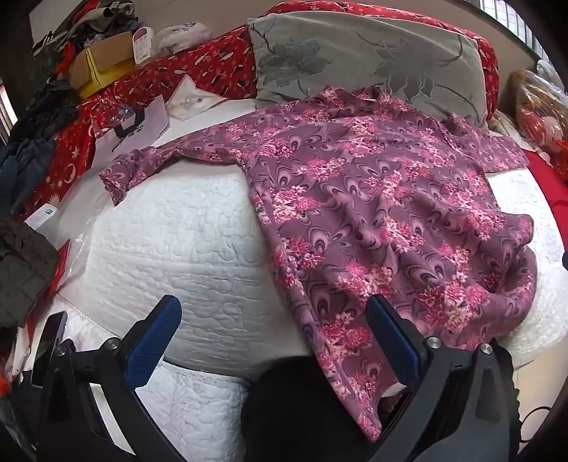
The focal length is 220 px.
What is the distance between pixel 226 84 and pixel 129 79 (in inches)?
17.50

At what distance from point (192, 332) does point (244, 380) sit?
0.282ft

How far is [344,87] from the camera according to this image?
0.41 meters

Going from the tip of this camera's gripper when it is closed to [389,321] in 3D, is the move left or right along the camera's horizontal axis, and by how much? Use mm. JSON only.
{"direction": "right", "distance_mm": 49}

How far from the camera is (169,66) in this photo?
53.3 centimetres

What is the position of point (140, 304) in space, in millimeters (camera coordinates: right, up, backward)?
(-184, -95, -244)

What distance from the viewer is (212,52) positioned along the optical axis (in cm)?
50.1

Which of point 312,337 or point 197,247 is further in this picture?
point 197,247

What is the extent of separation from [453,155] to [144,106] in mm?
944

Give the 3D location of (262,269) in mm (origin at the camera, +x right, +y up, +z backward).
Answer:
(-15, -38, -228)

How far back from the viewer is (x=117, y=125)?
0.55 metres

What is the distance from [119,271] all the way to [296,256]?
0.846 feet

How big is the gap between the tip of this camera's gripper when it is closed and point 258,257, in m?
0.11

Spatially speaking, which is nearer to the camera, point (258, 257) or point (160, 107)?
point (258, 257)

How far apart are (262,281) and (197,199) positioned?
153mm

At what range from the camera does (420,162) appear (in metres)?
0.27

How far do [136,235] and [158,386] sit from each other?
0.22m

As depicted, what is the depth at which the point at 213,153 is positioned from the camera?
32.7cm

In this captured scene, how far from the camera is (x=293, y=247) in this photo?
229 mm

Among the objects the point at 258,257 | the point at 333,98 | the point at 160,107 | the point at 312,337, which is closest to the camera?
the point at 312,337

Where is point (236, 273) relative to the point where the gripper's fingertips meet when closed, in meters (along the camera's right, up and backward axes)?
(-0.044, -0.008, -0.104)

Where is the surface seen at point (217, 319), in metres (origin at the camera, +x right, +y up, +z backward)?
(-0.067, -0.097, -0.228)

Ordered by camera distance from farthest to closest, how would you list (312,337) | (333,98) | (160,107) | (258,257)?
(160,107) > (333,98) > (258,257) > (312,337)

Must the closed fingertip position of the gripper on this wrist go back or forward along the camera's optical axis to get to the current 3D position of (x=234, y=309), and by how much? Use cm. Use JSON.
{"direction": "forward", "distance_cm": 9.6}

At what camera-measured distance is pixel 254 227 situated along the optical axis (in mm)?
251

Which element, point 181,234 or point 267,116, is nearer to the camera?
point 181,234

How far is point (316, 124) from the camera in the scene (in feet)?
1.10
